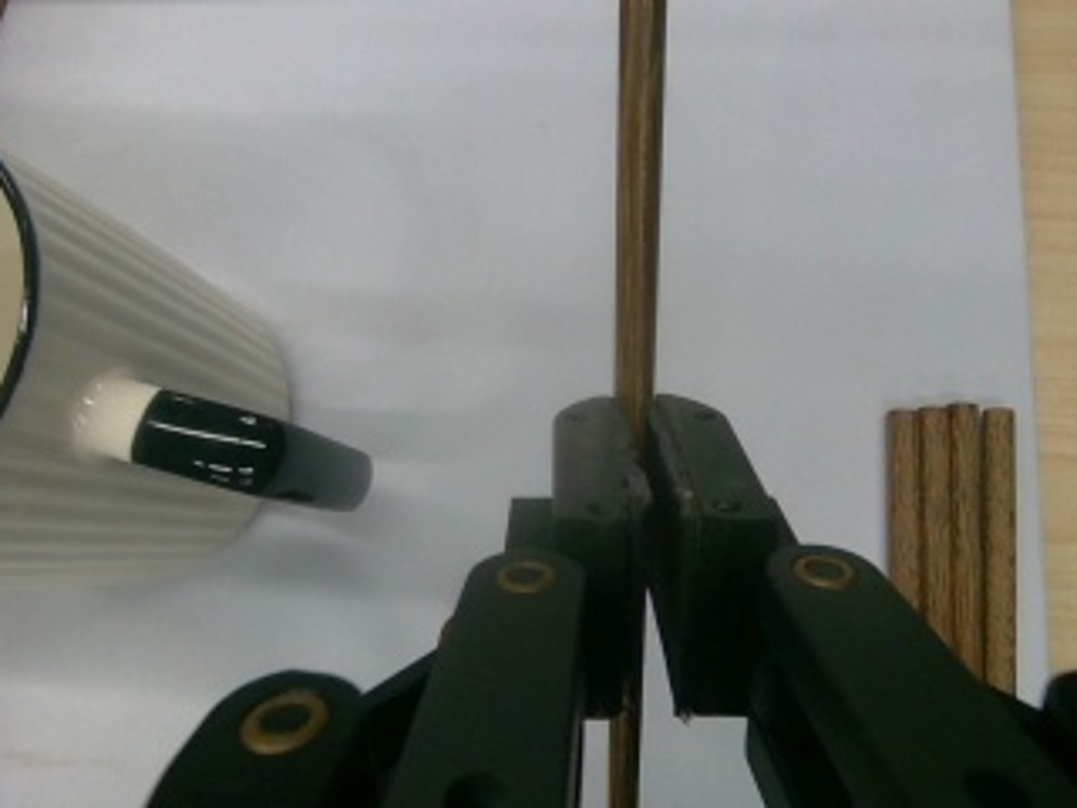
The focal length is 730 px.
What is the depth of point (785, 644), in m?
0.07
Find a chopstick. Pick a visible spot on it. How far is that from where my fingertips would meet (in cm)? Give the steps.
Where the fingertips would meet: pixel (626, 448), depth ≈ 11.2 cm
Chopstick: pixel (954, 442), depth ≈ 18.1 cm
Ahead = object depth - fingertip depth = 18.1 - 11.2 = 6.9 cm
Right of the fingertips ≈ 8.7 cm
Down from the fingertips ≈ 0.3 cm
Total distance = sqrt(ahead^2 + right^2 + down^2) = sqrt(6.9^2 + 8.7^2 + 0.3^2) = 11.1 cm
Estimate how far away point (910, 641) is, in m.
0.06
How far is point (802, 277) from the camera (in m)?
0.20
